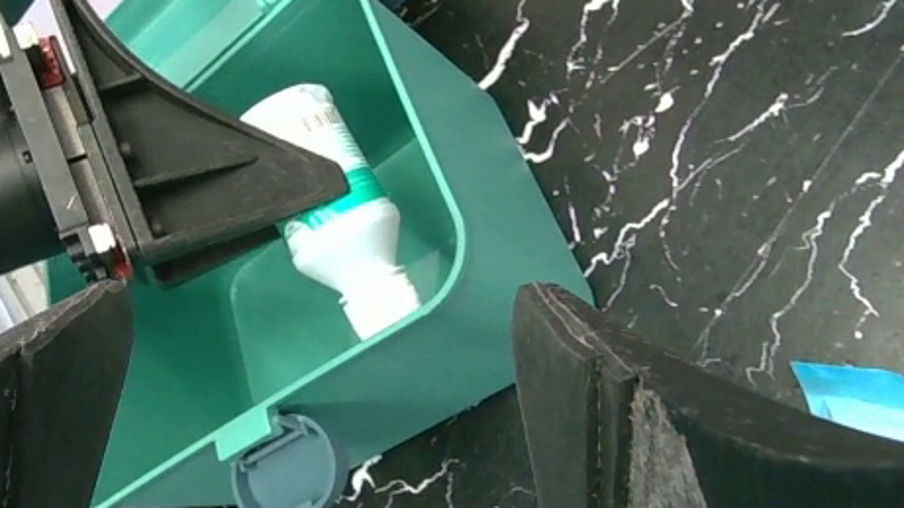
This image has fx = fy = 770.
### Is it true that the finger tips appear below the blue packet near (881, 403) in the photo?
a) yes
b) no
b)

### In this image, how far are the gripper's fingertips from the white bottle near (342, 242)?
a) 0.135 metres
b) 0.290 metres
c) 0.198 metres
a)

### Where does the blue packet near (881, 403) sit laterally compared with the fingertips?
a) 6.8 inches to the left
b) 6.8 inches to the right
b)

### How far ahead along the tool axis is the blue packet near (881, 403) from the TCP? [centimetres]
2.2 centimetres.

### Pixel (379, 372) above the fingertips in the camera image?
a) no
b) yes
a)

